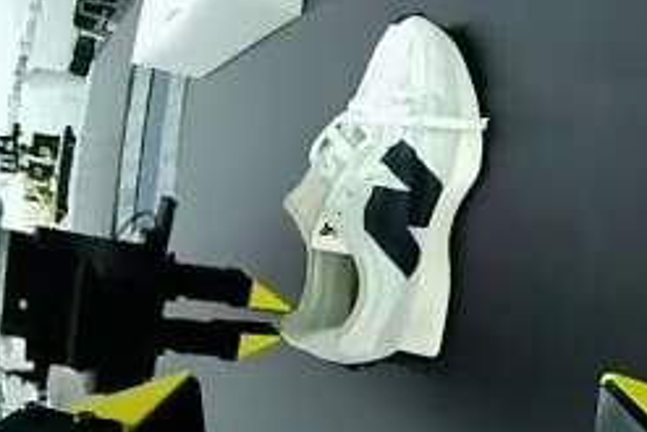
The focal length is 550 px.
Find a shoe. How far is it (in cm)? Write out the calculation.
Position in the image: (383, 187)
Endpoints: (343, 363), (420, 16)
Apparent size = sqrt((420 - 343)**2 + (363 - 16)**2) = 355 px
Actual size ~ 28.2 cm
Distance from the camera = focal length * actual size / apparent size = 550 * 28.2 / 355 = 43.7 cm
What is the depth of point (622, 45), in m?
0.347
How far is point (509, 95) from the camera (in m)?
0.420
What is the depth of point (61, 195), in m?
3.450
